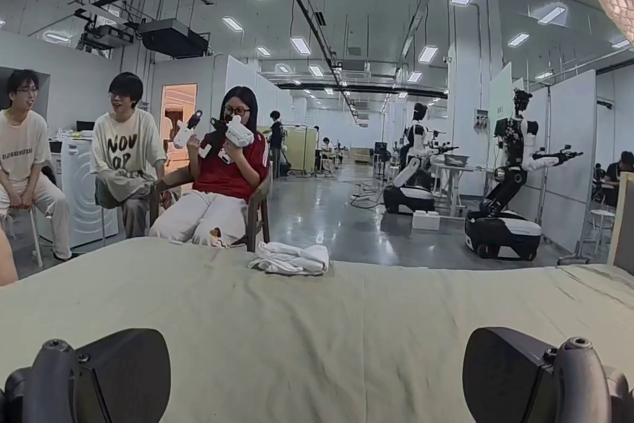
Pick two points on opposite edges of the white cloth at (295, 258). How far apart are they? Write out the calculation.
Actual size ≈ 22.2 cm
Opposite edges: (256, 256), (329, 261)
Size in the image = √((329 - 256)² + (261 - 256)²) = 73 px
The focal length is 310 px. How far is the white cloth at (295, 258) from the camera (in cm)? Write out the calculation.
Distance = focal length × actual size / size in the image = 310 × 22.2 / 73 = 94.3 cm
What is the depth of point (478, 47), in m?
5.293
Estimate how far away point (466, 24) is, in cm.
528.9
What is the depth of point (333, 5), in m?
6.847
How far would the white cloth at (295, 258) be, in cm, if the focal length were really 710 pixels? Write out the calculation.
Distance = focal length × actual size / size in the image = 710 × 22.2 / 73 = 215.9 cm
